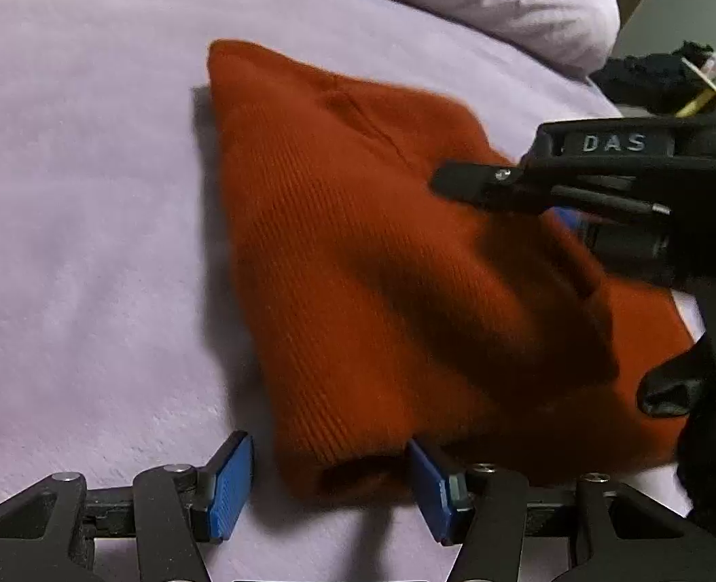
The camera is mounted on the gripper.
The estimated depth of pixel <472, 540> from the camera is 75 millimeters.
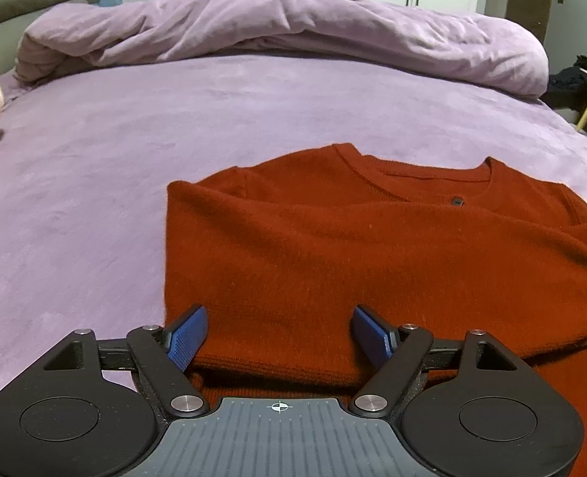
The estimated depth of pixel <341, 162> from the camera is 274 millimeters.
